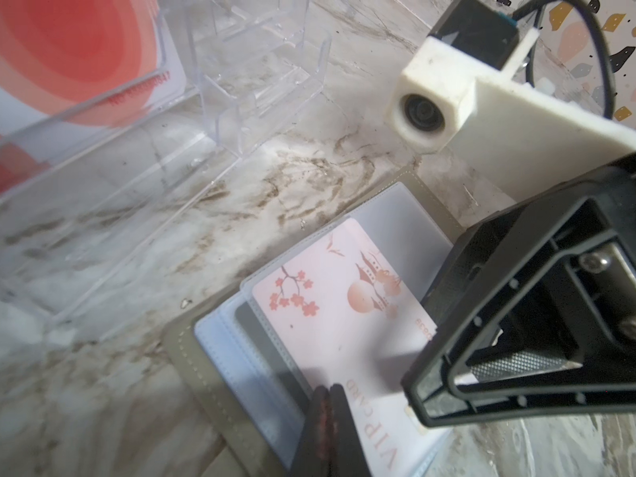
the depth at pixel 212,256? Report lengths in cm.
11.6
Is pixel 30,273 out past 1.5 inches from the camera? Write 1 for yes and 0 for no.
1
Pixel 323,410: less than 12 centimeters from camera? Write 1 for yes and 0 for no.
1
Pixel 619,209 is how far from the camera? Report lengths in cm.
7.2
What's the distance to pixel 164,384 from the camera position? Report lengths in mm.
91
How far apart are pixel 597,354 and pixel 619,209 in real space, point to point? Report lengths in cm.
4.2
